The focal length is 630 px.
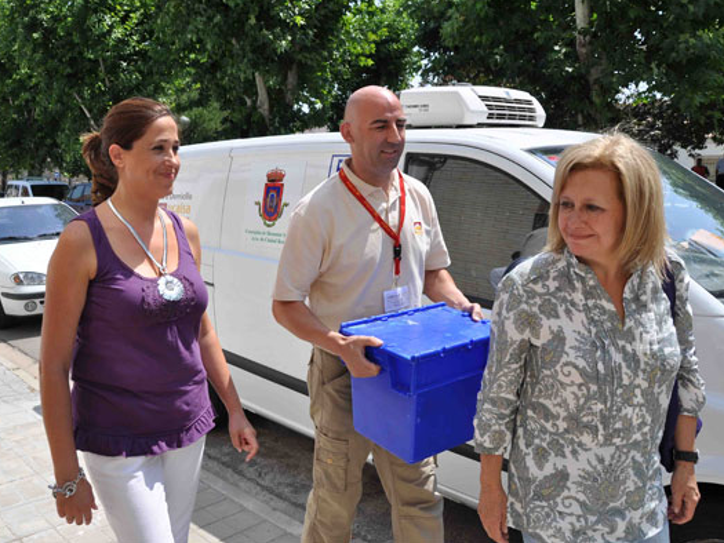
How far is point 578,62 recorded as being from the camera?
9.46 meters

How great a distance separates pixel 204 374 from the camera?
212 centimetres

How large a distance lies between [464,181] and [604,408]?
5.57ft

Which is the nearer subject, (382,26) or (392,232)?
(392,232)

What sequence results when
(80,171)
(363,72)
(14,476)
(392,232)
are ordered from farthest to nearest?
(80,171) > (363,72) > (14,476) > (392,232)

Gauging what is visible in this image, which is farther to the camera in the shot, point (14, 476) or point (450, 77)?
point (450, 77)

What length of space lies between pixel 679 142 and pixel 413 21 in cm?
1153

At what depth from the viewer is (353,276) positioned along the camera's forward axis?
93.0 inches

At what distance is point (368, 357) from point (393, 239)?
541mm

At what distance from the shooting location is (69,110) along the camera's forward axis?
56.6 feet

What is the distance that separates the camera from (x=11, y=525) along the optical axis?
10.8 ft

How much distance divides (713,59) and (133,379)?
30.3 ft

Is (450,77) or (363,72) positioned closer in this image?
(450,77)

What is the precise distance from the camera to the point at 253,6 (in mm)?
10561

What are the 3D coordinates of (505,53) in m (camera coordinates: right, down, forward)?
(2.40, -3.67, 10.70)

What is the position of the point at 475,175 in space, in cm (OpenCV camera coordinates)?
(54, -46, 306)

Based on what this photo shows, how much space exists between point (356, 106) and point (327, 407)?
1141mm

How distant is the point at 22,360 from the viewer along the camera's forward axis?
687cm

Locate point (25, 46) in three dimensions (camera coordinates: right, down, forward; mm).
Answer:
(-8242, -5522, 15365)

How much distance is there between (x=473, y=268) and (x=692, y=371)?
4.43 feet

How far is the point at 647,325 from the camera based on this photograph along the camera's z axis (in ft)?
5.40

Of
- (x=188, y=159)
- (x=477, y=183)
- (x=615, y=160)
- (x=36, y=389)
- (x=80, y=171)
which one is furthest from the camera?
(x=80, y=171)

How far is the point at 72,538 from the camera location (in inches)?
125
